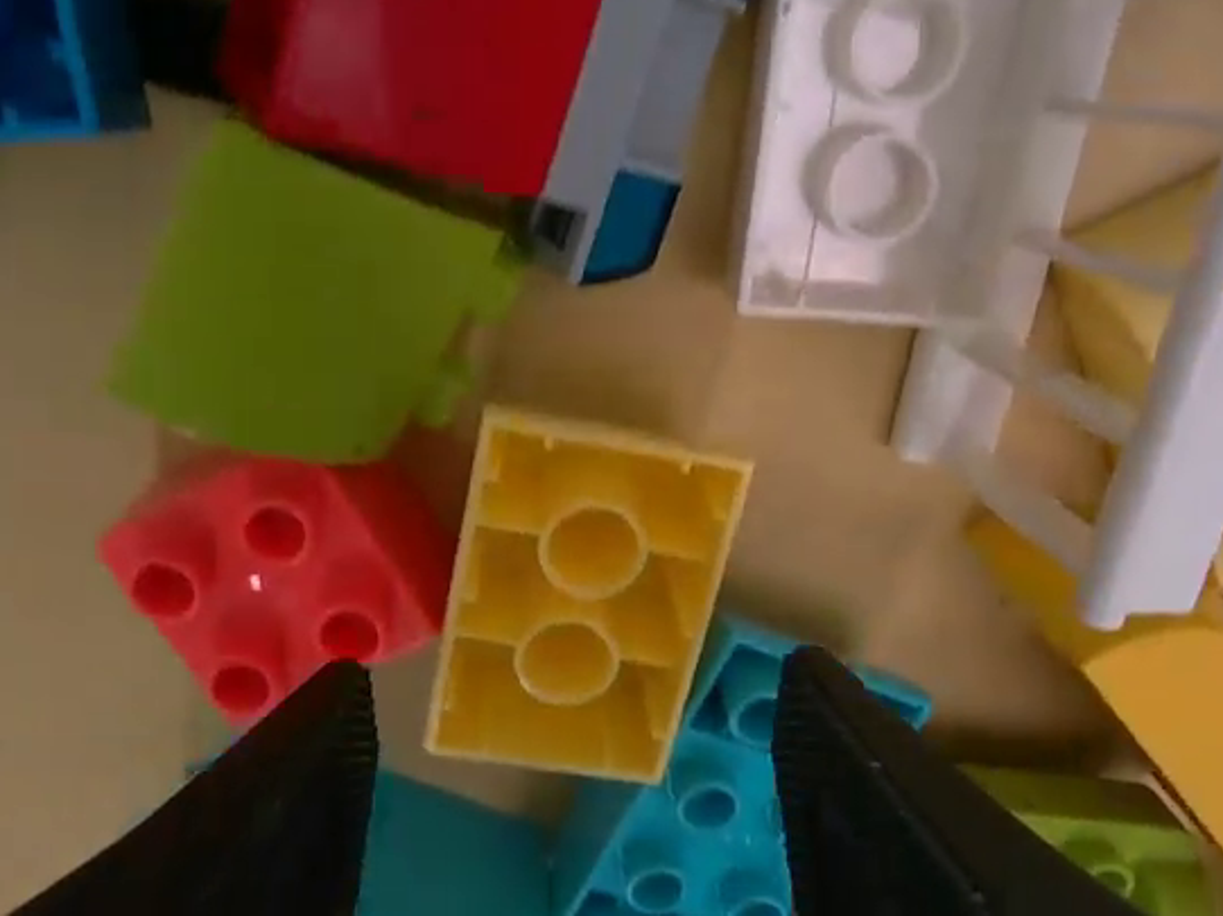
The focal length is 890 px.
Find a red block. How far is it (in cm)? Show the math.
Pixel: (276, 566)
Endpoints: (160, 629), (425, 508)
Size in the image = sqrt((425 - 160)^2 + (629 - 508)^2) = 291 px
Actual size: about 3.7 cm
Distance = focal length * actual size / size in the image = 890 * 3.7 / 291 = 11.3 cm
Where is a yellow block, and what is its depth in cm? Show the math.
Pixel: (597, 530)
Endpoints: (452, 577), (706, 624)
Size in the image = sqrt((706 - 452)^2 + (624 - 577)^2) = 258 px
Actual size: about 3.4 cm
Distance = focal length * actual size / size in the image = 890 * 3.4 / 258 = 11.7 cm
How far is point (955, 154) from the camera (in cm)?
10.7
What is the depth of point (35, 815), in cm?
14.8
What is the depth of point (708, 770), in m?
0.130
